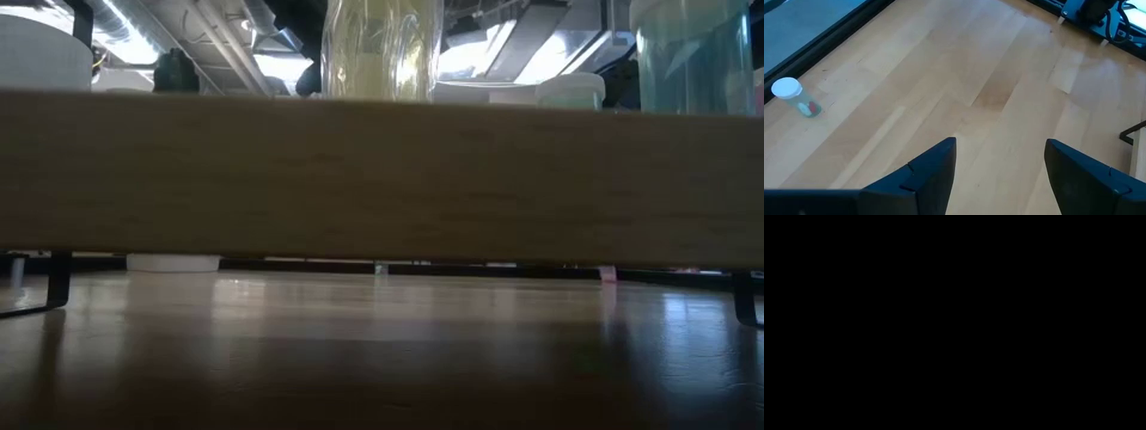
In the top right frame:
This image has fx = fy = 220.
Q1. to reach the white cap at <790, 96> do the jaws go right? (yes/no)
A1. no

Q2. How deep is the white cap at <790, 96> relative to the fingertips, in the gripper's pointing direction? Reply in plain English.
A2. Ignoring sideways offset, the white cap at <790, 96> is ahead of the fingertips along the gripper's axis by 15.0 cm.

